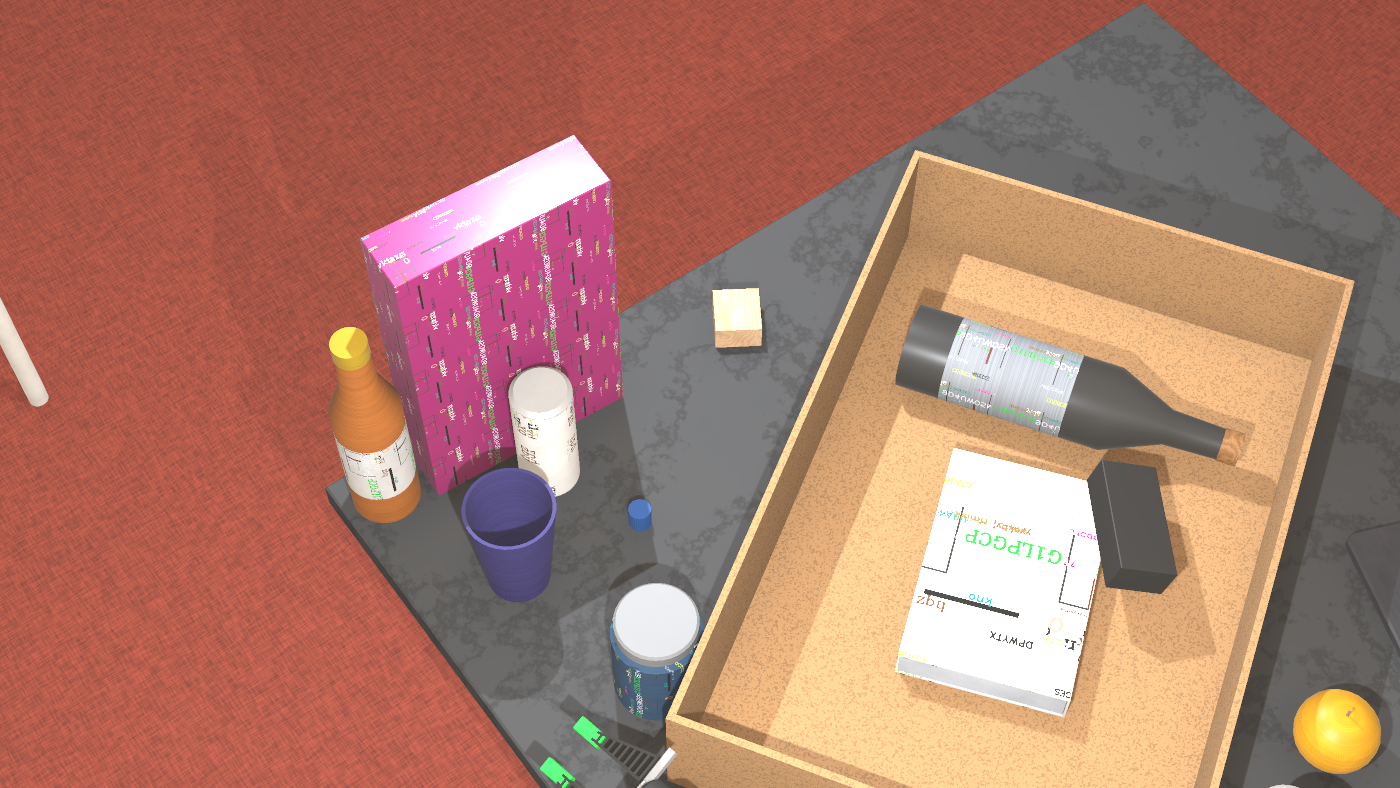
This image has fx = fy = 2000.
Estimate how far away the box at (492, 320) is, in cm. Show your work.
True span ≈ 20.5 cm
Opposite edges: (390, 371), (615, 261)
Apparent span = √((615 - 390)² + (371 - 261)²) = 250 px
Distance = focal length × true span / apparent span = 2000 × 20.5 / 250 = 164.0 cm
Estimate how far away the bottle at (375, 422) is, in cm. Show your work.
True span ≈ 5.9 cm
Opposite edges: (333, 433), (404, 415)
Apparent span = √((404 - 333)² + (433 - 415)²) = 73 px
Distance = focal length × true span / apparent span = 2000 × 5.9 / 73 = 161.6 cm
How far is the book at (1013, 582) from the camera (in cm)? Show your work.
True span ≈ 14.1 cm
Opposite edges: (924, 558), (1090, 603)
Apparent span = √((1090 - 924)² + (603 - 558)²) = 172 px
Distance = focal length × true span / apparent span = 2000 × 14.1 / 172 = 164.0 cm
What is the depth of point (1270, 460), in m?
1.767
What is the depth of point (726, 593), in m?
1.562
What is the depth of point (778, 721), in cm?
162.9
